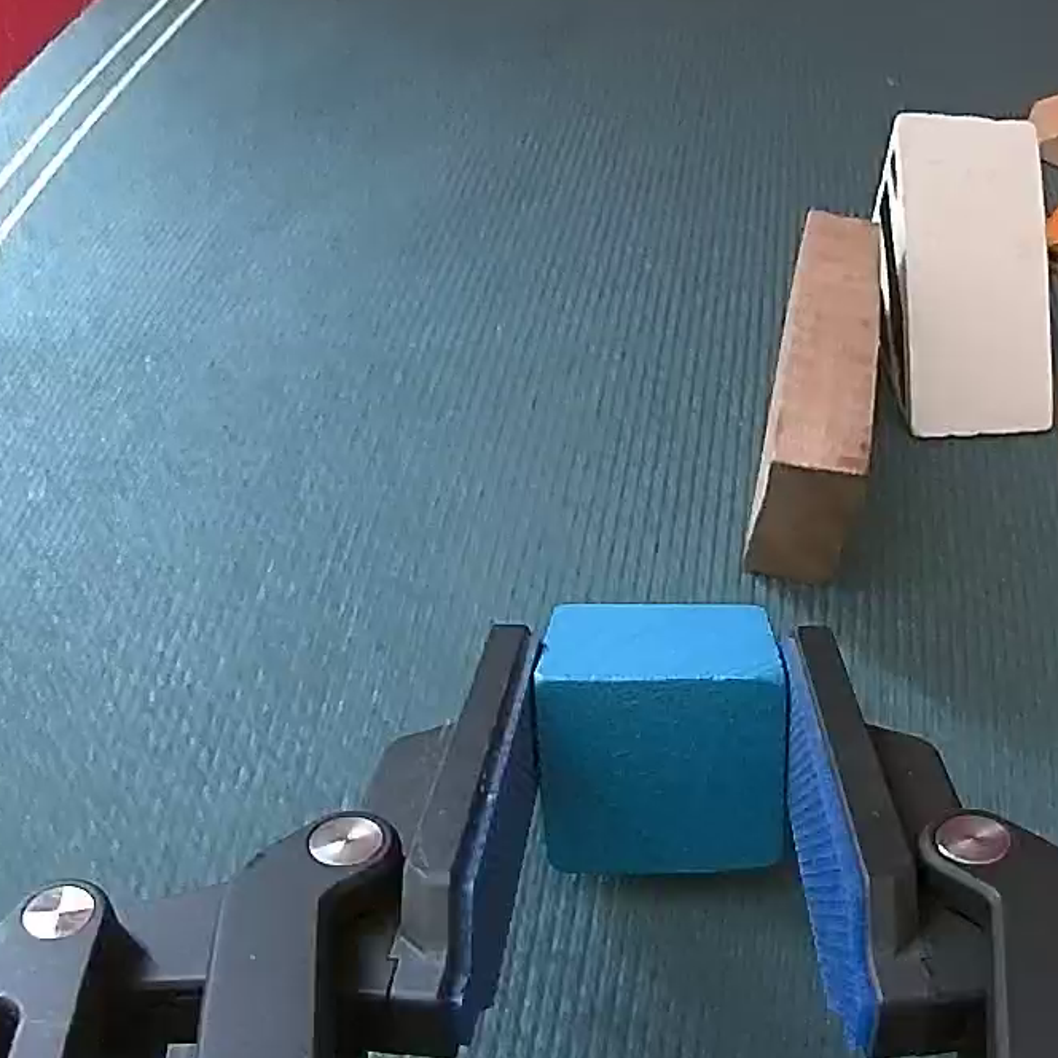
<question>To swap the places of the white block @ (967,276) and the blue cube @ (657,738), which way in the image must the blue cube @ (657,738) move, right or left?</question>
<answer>Right.</answer>
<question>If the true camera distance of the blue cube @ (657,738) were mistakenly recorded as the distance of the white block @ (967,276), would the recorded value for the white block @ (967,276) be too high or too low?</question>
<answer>Too low.</answer>
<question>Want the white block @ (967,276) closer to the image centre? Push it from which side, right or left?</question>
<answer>Right.</answer>
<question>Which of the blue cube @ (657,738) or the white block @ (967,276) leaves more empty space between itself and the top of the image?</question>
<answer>The blue cube.</answer>
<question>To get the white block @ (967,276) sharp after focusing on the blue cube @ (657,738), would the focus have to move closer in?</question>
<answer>No.</answer>
